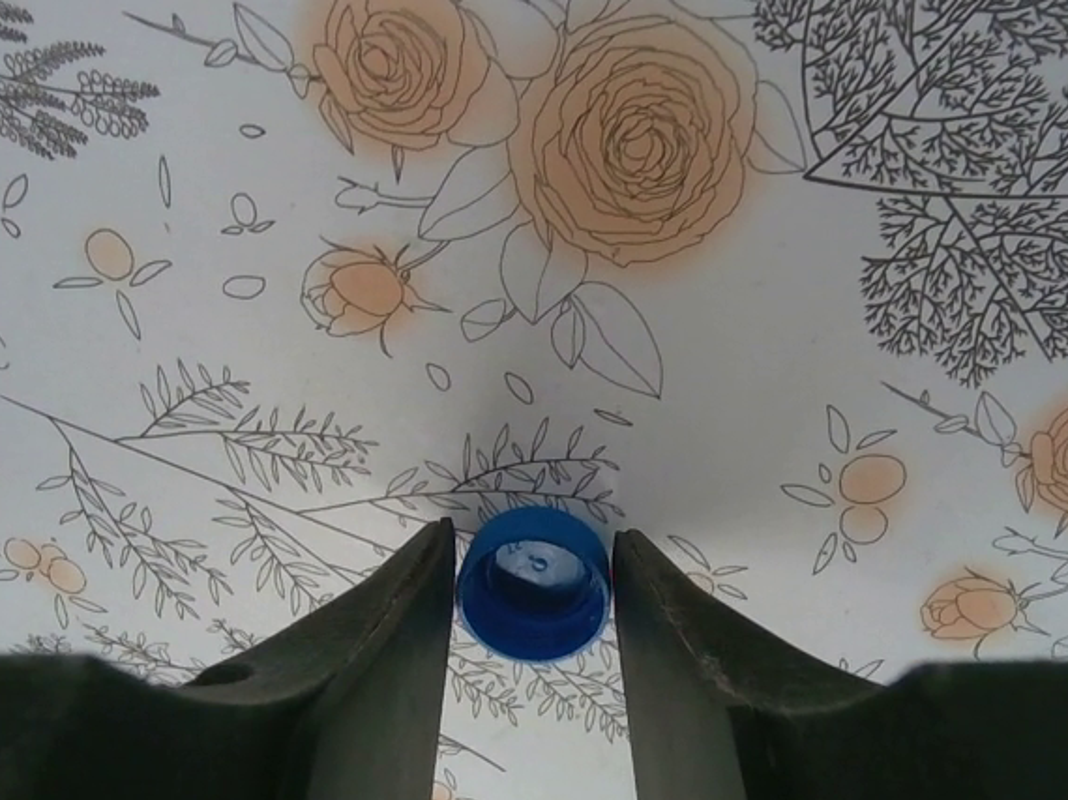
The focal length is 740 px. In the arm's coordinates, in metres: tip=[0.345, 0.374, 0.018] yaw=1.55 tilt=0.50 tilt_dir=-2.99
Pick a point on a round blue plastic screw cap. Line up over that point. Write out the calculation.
Round blue plastic screw cap: at (534, 585)
Spot straight below the gripper: (532, 541)
Error right in the image ≈ 0.000 m
Error up in the image ≈ -0.010 m
Image right, in the arm's axes = (cos(yaw), sin(yaw)) = (cos(1.55), sin(1.55)) = (0.021, 1.000)
Image up, in the arm's axes = (-sin(yaw), cos(yaw)) = (-1.000, 0.021)
Move = error right × image right + error up × image up = 0.000 × (0.021, 1.000) + (-0.010) × (-1.000, 0.021) = (0.010, 0.000) m
Target = tip + move = (0.345, 0.374) + (0.010, 0.000) = (0.355, 0.374) m
Distance to move = √(0.010² + 0.000²) = 0.010 m
Lined up before moving (within 0.02 m)? 0.010 < 0.02, so yes
